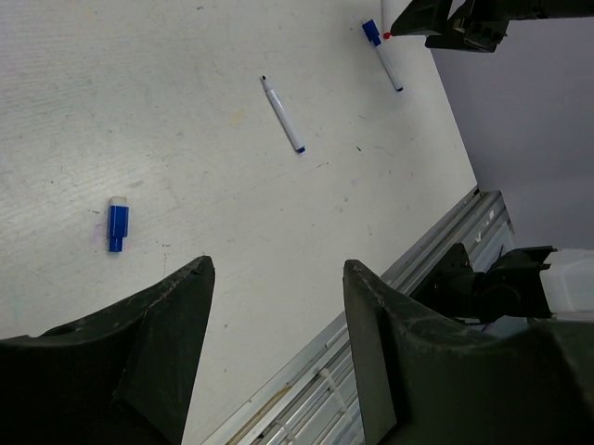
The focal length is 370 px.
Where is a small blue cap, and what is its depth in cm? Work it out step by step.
Location: (369, 28)
Edges: (366, 21), (378, 44)
Apparent size = sqrt((378 - 366)**2 + (44 - 21)**2) = 26 px
Real size ~ 3.4 cm
Distance = focal length * real size / apparent size = 370 * 3.4 / 26 = 48.4 cm
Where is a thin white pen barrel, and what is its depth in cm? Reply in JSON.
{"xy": [384, 57], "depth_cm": 51.3}
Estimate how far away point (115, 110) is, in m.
0.28
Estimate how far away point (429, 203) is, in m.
0.54
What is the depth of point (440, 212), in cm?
55.8
